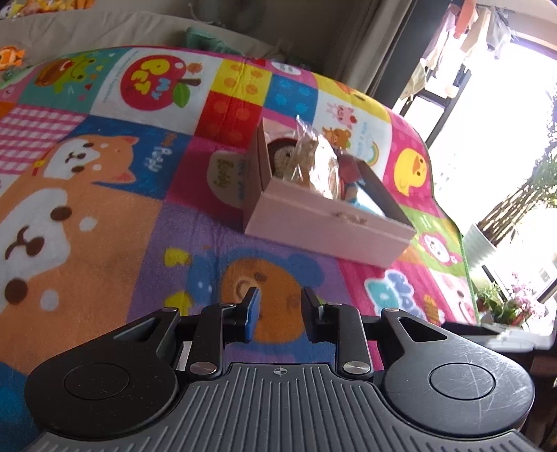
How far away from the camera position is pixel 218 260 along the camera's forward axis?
0.714ft

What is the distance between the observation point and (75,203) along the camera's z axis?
0.184 metres

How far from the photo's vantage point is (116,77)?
328 millimetres

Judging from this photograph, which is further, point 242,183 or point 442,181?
point 442,181

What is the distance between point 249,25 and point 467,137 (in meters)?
2.317

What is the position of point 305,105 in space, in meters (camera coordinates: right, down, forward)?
(0.047, -0.233, 0.451)

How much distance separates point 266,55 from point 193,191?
0.883 metres

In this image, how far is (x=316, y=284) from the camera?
24.5 cm

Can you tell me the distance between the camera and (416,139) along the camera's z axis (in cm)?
56.4

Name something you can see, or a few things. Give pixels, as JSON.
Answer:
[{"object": "beige sofa", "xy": [104, 27]}, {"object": "sunlit window", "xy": [487, 138]}]

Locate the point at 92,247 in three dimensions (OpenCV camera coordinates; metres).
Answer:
(-0.147, 0.014, 0.164)

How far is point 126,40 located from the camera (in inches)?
27.00

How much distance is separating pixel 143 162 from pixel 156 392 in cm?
28.8

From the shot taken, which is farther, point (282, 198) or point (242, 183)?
point (242, 183)

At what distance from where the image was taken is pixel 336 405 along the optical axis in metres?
0.047

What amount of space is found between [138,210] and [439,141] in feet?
9.640

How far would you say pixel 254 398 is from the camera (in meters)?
0.050
